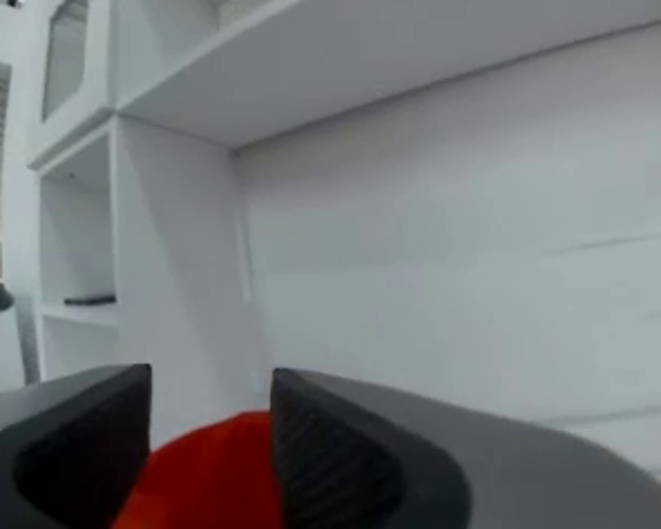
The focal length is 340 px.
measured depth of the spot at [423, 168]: 0.41 metres.
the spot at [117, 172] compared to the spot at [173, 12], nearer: The spot at [117, 172].
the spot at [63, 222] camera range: 0.44 metres.
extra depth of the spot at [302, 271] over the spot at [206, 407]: 0.07 metres.
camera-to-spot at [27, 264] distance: 0.96 metres.
